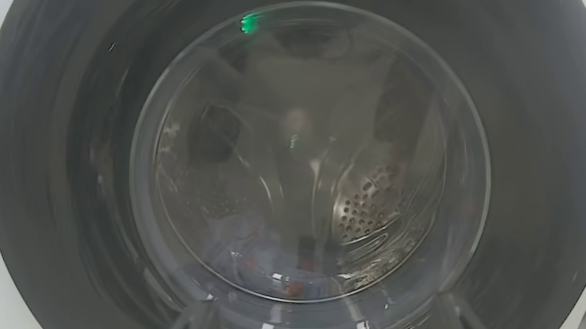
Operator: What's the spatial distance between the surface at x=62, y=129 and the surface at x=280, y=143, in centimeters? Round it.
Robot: The distance is about 16 centimeters.
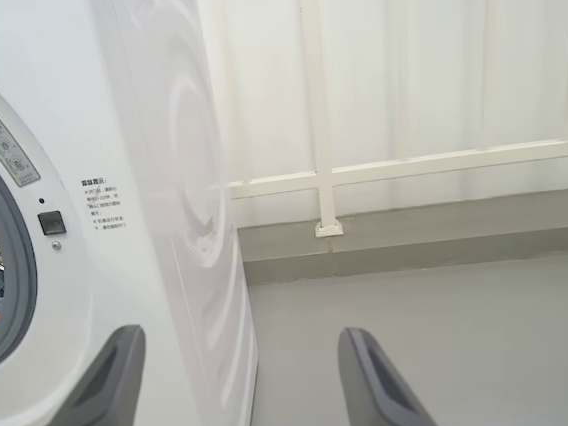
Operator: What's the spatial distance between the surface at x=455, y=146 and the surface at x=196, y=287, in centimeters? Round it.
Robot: The distance is about 89 centimeters.
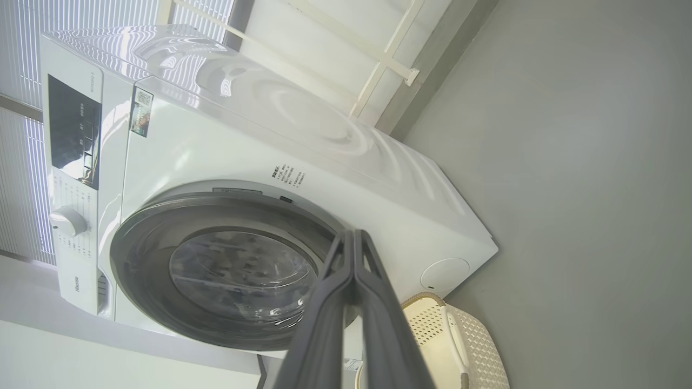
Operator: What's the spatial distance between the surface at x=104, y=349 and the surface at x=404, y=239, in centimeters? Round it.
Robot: The distance is about 177 centimeters.
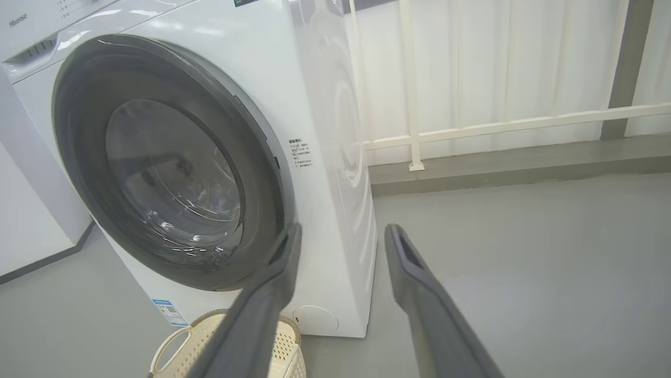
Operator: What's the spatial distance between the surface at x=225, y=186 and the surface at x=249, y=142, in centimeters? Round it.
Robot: The distance is about 15 centimeters.
